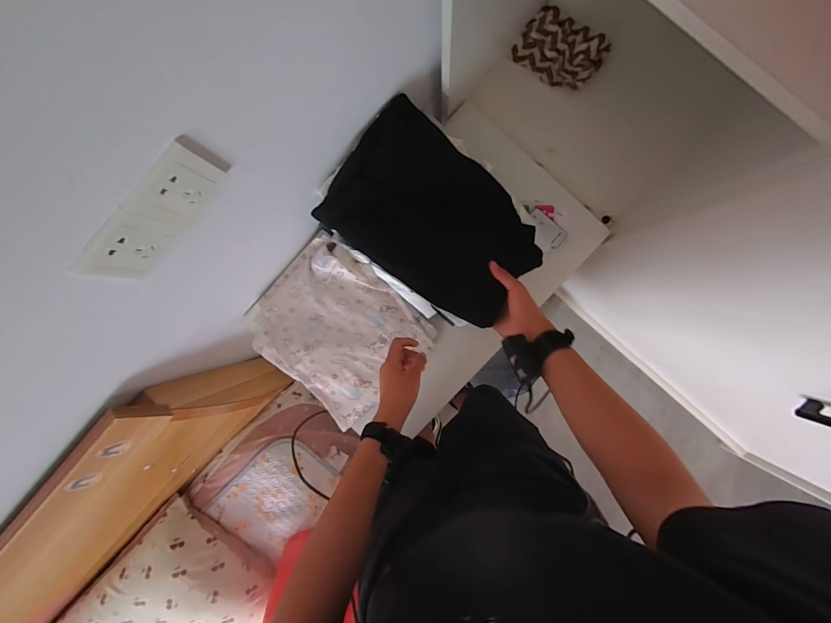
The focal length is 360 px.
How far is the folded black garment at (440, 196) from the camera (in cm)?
63.1
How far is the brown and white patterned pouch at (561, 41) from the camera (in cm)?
70.0
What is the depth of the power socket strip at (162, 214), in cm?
39.3
